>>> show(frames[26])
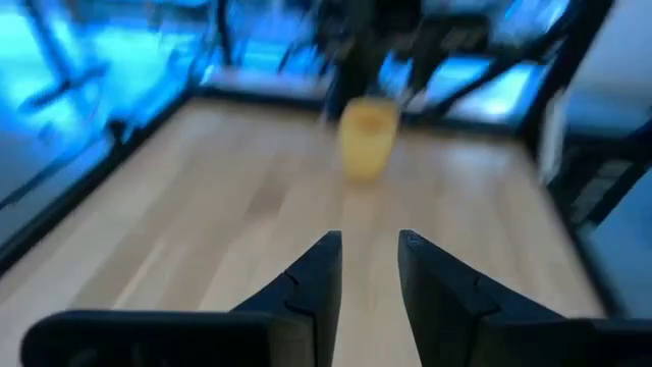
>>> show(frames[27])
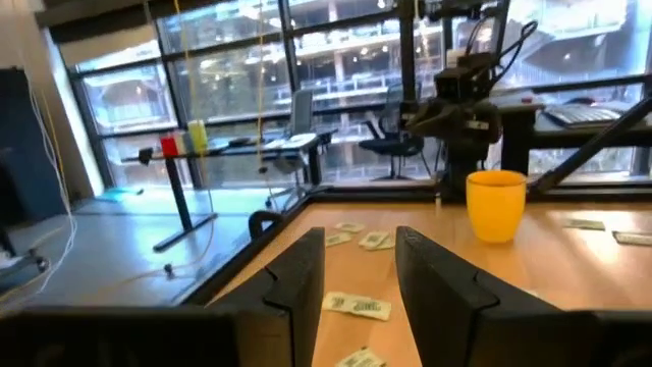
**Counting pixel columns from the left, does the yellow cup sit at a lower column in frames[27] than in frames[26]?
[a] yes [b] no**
[b]

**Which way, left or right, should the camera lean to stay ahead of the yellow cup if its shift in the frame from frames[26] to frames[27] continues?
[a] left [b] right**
[b]

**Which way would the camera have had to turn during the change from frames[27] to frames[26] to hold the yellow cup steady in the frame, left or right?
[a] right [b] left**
[b]

